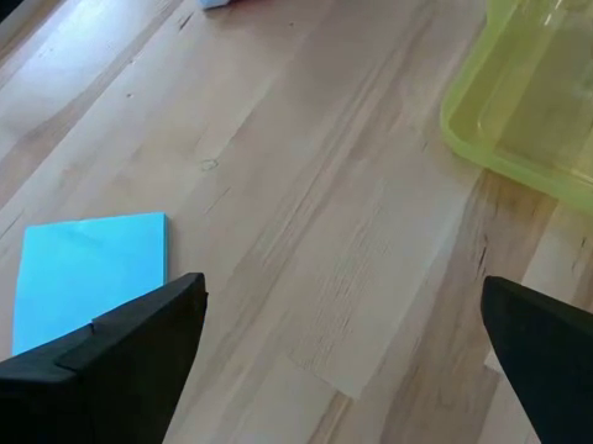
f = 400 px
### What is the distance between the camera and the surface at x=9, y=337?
21.4 cm

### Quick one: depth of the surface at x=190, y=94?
25.3 cm

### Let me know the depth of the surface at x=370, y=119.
23.9 cm

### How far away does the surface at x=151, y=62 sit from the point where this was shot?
26.3 cm

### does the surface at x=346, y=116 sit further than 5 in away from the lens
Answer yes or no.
Yes

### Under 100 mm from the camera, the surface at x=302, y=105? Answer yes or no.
No

